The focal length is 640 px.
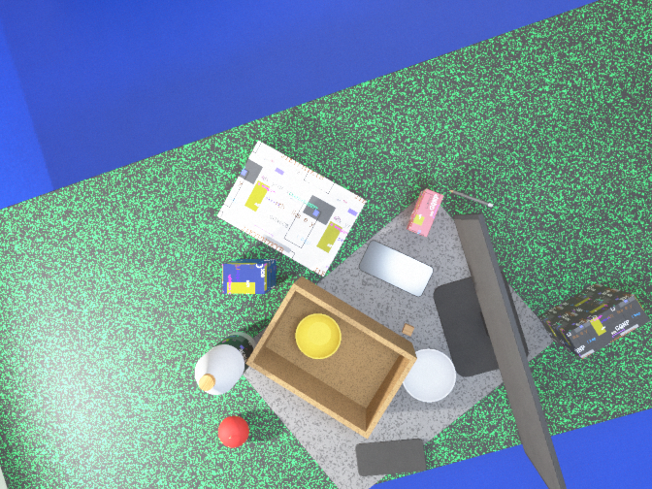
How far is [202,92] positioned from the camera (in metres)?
2.32

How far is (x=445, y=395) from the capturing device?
1469 millimetres

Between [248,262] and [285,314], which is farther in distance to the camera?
[285,314]

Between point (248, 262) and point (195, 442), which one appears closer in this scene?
point (248, 262)

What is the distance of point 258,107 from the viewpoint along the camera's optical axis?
2.31 meters

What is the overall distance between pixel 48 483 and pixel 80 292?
489 mm

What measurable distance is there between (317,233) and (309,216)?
42 millimetres

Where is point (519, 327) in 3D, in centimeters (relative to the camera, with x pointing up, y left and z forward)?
(-18.8, -43.9, 147.5)

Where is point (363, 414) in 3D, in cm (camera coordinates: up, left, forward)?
(-38.4, -8.4, 145.4)

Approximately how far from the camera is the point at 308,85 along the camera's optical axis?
2291 mm

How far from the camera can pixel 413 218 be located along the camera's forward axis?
1360 millimetres

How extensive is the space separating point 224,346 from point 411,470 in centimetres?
54.0

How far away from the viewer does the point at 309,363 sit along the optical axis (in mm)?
1519

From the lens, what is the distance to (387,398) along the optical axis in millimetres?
1341

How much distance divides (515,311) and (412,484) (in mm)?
1116

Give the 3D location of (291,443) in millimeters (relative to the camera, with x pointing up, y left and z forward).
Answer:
(-477, 83, 1533)

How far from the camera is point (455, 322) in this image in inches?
58.44

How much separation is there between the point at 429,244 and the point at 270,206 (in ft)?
1.24

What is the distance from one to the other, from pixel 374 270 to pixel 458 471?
3.829ft

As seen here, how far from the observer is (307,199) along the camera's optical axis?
1.45 metres
